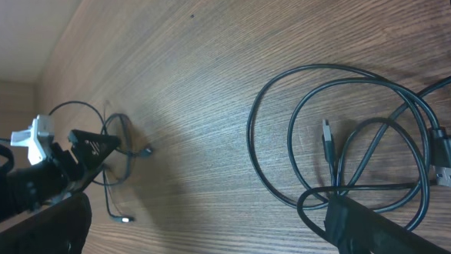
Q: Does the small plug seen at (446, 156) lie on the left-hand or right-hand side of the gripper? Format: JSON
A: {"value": "right"}
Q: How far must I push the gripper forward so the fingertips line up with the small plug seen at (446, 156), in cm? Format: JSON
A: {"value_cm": 4.4}
